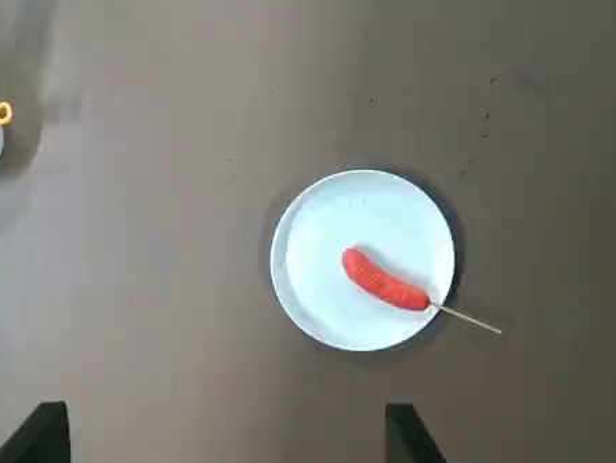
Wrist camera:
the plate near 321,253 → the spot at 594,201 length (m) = 0.28
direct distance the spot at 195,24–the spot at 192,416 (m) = 0.41
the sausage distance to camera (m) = 0.54
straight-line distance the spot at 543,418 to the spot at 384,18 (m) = 0.44
